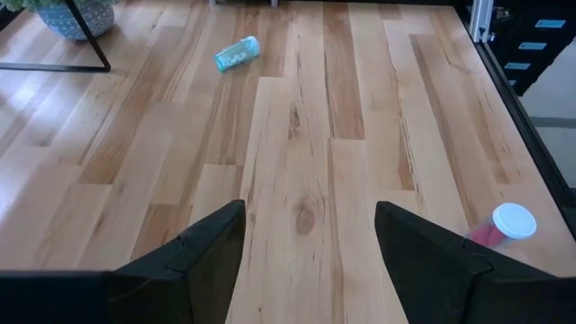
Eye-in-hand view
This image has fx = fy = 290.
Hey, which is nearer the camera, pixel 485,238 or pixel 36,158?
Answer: pixel 485,238
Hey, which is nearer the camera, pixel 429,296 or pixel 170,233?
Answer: pixel 429,296
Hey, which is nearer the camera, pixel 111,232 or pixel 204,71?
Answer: pixel 111,232
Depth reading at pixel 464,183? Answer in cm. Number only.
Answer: 30
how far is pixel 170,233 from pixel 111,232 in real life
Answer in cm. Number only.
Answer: 6
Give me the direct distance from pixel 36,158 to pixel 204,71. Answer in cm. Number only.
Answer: 22
